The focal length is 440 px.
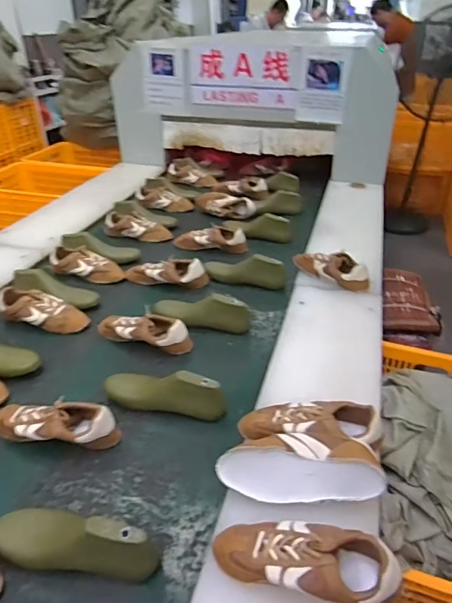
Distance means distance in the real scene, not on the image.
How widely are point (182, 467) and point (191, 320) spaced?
0.405 meters

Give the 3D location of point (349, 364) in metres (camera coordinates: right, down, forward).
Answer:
(0.283, 0.142, 0.989)

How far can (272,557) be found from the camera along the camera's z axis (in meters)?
0.597

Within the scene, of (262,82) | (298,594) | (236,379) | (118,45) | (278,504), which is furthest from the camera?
(118,45)

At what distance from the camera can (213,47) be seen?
1838 mm

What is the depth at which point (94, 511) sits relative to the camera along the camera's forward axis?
775 millimetres

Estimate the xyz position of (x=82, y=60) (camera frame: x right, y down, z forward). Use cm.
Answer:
(-72.6, -123.8, 225.0)

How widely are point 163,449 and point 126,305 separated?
2.061 feet

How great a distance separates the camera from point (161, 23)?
2.494 meters

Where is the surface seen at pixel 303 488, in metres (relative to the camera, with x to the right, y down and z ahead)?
(0.124, 0.292, 0.692)

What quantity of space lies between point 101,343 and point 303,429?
58.2 centimetres

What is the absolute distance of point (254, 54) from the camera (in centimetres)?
182.2

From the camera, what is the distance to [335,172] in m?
2.011

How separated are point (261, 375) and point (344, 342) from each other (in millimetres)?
217

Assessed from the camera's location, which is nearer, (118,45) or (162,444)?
(162,444)

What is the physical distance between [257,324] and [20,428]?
60.3cm

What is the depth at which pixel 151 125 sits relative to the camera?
2132 mm

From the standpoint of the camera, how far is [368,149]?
1857 mm

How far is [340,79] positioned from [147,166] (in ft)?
3.212

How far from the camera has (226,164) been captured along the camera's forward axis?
7.721 feet

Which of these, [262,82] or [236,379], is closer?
[236,379]

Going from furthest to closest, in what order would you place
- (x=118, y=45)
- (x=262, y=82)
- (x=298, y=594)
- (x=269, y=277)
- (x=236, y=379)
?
(x=118, y=45) → (x=262, y=82) → (x=269, y=277) → (x=236, y=379) → (x=298, y=594)

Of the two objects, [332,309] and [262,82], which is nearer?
[332,309]
